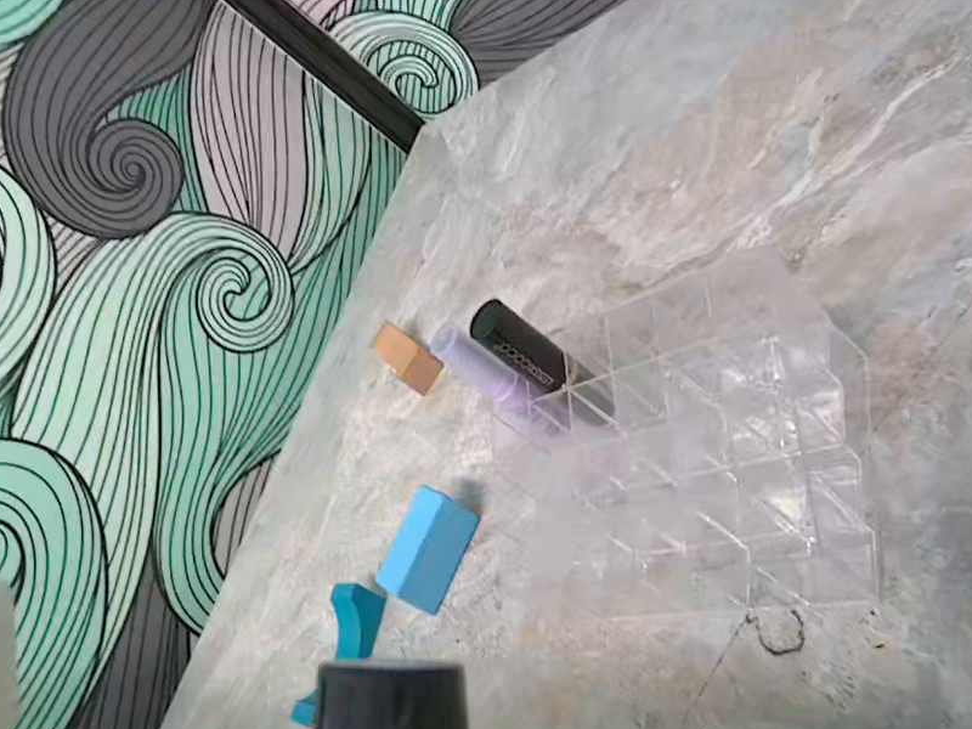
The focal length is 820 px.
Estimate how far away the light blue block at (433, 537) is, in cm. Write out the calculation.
Real span ≈ 5.5 cm
Edges: (403, 600), (452, 500)
Span in the image = √((452 - 403)² + (600 - 500)²) = 111 px
Depth = focal length × real span / span in the image = 820 × 5.5 / 111 = 40.6 cm
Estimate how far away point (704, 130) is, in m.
0.428
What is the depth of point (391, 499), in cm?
49.6
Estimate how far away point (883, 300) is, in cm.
30.5
